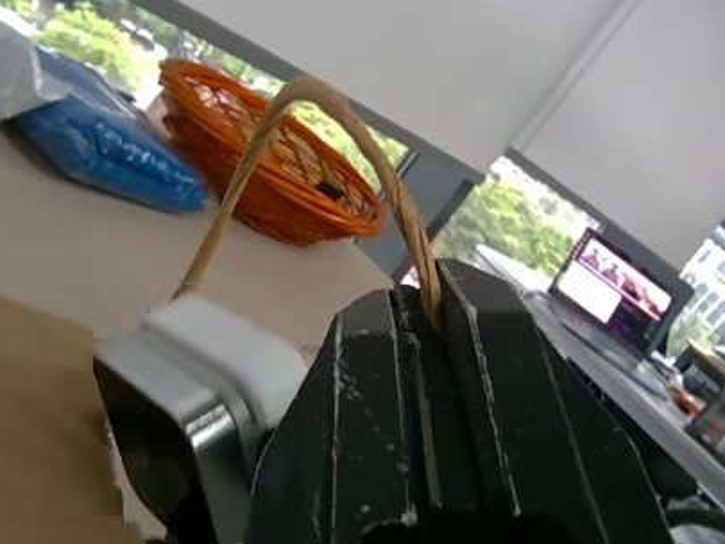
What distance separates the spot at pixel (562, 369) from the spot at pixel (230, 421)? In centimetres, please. 8 cm.
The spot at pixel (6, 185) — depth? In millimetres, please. 440 mm.
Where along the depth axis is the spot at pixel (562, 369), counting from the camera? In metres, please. 0.07 m.
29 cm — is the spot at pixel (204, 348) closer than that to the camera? Yes.
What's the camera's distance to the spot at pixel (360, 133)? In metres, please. 0.12 m.
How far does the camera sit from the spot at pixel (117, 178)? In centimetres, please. 50 cm.
